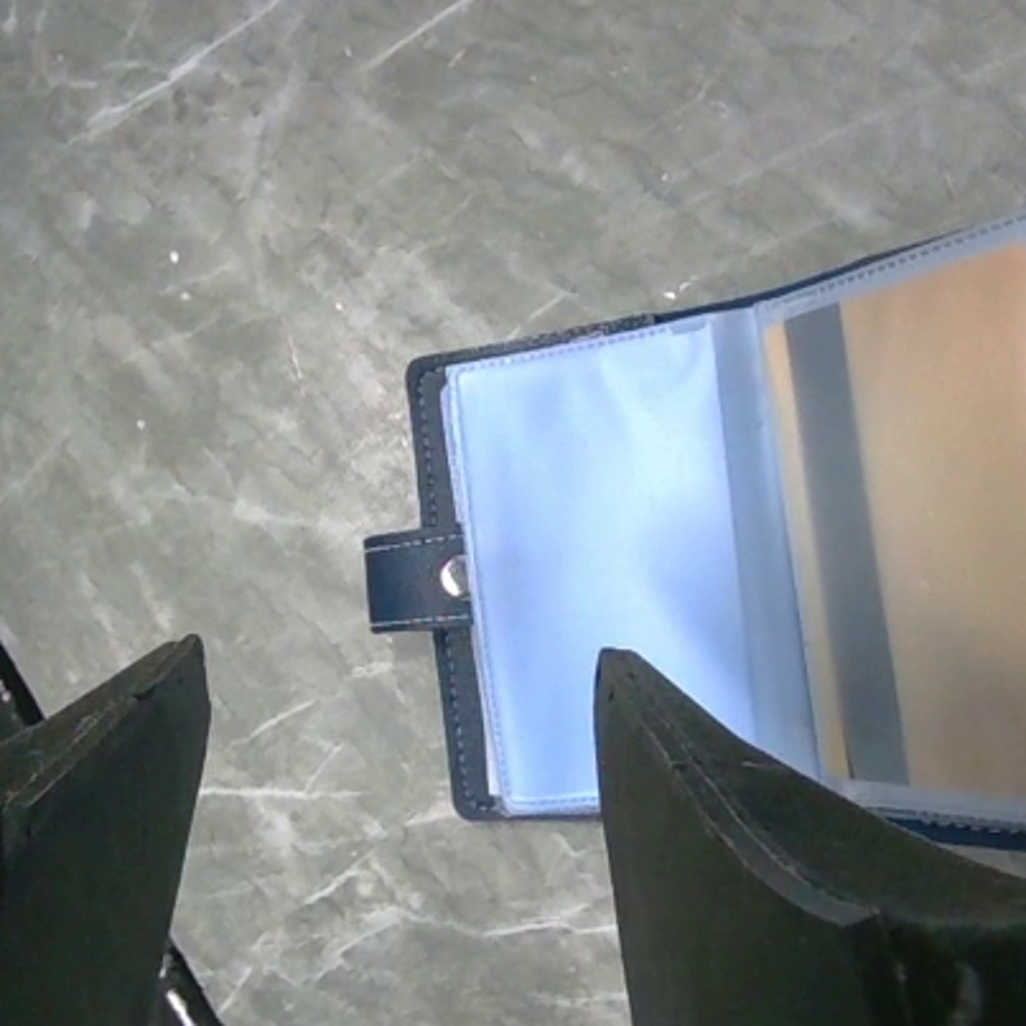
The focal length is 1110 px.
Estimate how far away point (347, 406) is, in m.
0.264
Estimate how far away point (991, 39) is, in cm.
19.9
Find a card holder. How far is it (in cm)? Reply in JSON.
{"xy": [645, 574], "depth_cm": 22.0}
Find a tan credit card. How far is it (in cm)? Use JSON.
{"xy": [953, 670], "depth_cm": 18.5}
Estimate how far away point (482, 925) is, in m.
0.251
